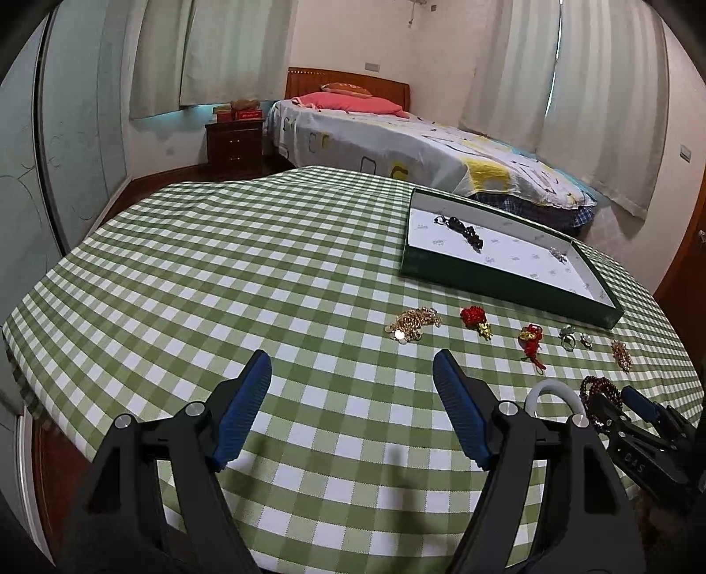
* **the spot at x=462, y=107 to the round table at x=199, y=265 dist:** 258.8 cm.
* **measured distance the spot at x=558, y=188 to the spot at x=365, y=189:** 117.0 cm.
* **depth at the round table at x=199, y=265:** 25.4 cm.
